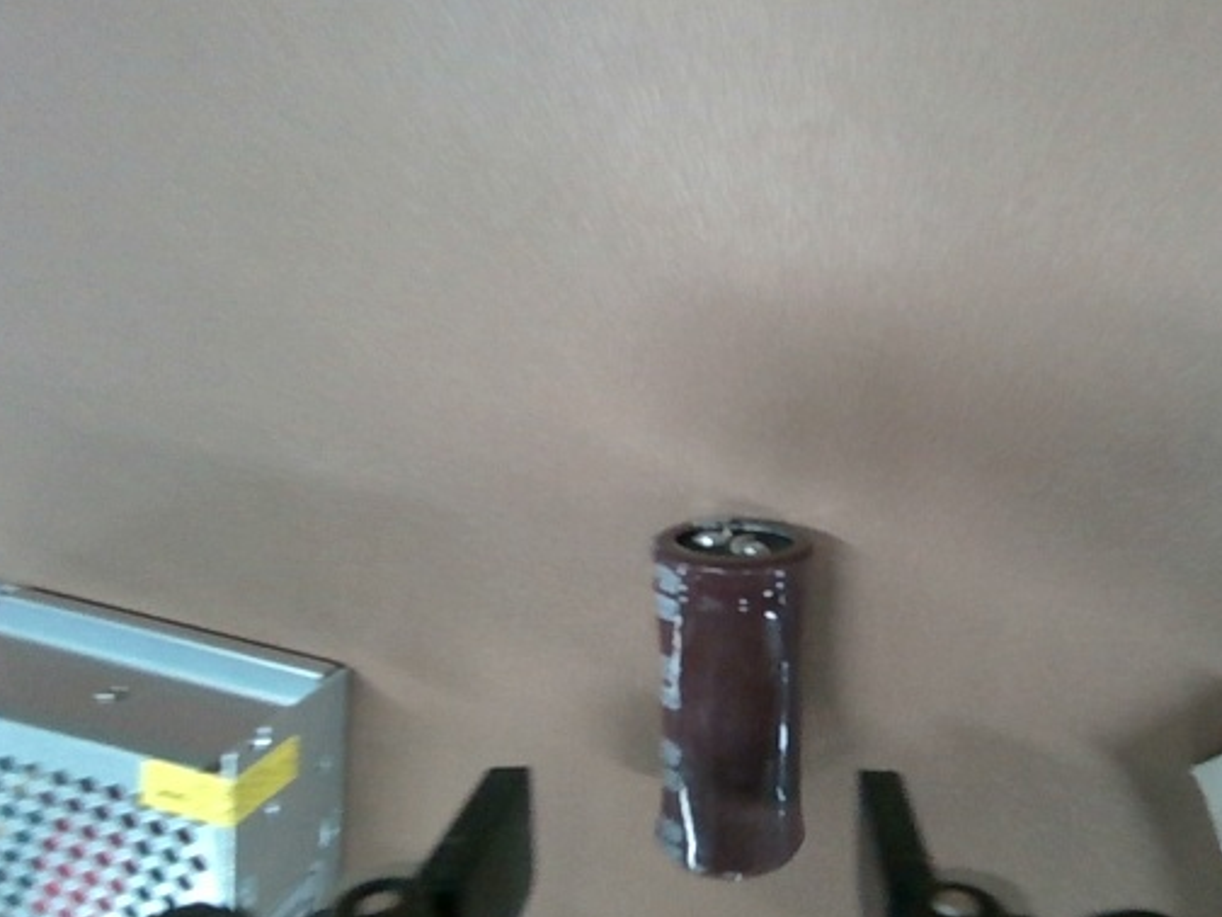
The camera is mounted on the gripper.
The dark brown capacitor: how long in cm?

7 centimeters

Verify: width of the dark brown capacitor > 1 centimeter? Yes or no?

Yes

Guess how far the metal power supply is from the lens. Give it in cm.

17 centimeters

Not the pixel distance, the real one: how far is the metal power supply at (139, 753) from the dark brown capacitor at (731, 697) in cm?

11 centimeters

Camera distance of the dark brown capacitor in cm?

16 centimeters

